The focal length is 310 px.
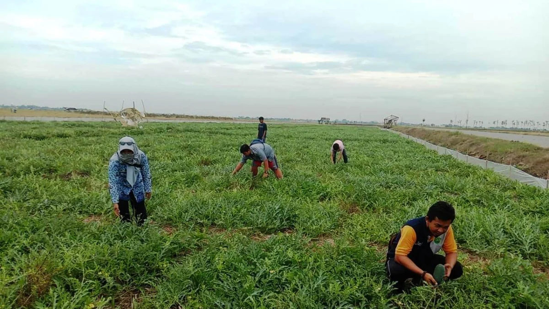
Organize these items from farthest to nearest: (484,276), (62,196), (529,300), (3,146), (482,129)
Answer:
(482,129) > (3,146) > (62,196) > (484,276) > (529,300)

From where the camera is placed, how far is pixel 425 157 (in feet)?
36.8

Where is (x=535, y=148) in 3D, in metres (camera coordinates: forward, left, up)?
(14.84, -12.46, 0.28)

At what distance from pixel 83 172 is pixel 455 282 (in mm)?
7778

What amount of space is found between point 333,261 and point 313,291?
588 millimetres

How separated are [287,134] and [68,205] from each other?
1756 centimetres

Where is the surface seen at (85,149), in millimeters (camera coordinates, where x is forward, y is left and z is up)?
(10547, 6406, 170)

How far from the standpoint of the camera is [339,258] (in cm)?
328

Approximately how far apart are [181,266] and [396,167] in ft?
24.6

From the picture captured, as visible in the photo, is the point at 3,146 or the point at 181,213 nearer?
the point at 181,213

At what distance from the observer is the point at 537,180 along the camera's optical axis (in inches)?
320

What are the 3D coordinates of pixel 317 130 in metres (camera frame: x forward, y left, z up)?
(30.20, -4.15, 2.31)

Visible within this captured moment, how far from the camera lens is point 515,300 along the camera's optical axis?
8.73 feet

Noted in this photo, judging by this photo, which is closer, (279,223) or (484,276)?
(484,276)

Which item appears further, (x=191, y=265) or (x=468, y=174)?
(x=468, y=174)

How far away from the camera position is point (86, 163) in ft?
26.7

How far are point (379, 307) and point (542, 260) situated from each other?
2398mm

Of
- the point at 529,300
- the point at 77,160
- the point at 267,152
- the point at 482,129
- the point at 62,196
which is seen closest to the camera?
the point at 529,300

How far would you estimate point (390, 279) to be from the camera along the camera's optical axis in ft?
9.38

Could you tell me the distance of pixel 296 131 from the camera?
26438 mm

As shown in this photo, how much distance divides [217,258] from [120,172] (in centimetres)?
172

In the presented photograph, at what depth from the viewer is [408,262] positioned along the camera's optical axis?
2.61 metres

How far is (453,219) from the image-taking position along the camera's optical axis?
2.48m
